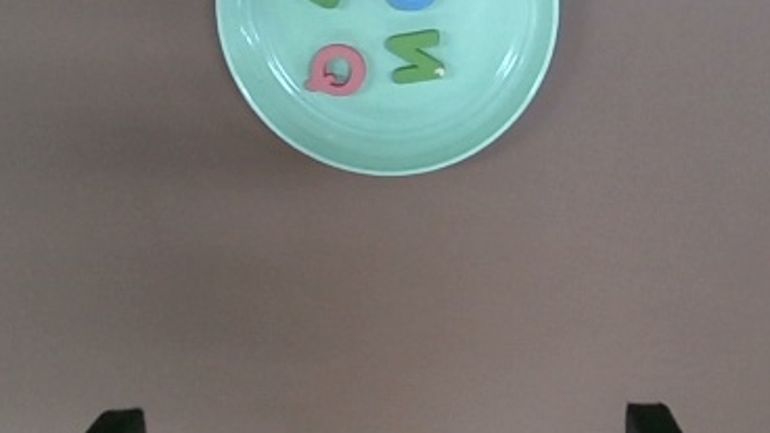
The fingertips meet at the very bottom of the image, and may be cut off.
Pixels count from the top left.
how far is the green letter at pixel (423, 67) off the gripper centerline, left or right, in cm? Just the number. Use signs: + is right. 0.4
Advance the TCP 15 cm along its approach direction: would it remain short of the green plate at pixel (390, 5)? Yes
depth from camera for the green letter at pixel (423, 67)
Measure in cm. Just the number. 49.5
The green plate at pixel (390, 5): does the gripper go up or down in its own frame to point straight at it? up
